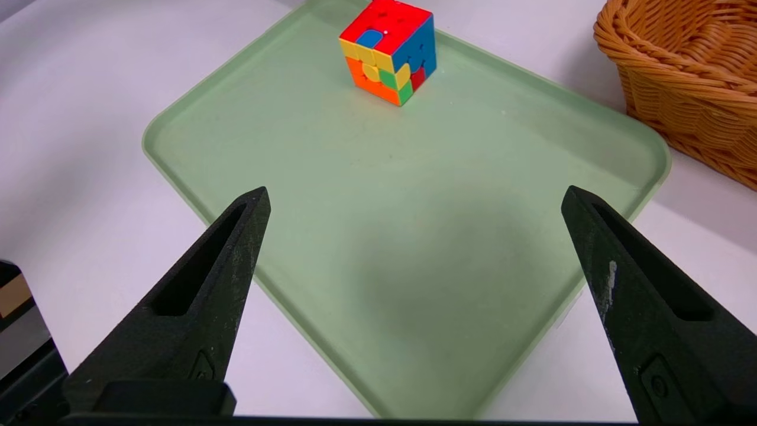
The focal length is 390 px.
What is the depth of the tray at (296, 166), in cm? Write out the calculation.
Physical size ~ 27.3 cm
Opposite edges: (276, 303), (533, 73)
Size in pixels = sqrt((533 - 276)**2 + (303 - 73)**2) = 345 px
Distance from the camera = focal length * physical size / size in pixels = 390 * 27.3 / 345 = 30.9 cm
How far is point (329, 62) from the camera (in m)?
0.379
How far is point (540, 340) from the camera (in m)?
0.230
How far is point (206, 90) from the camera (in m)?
0.391
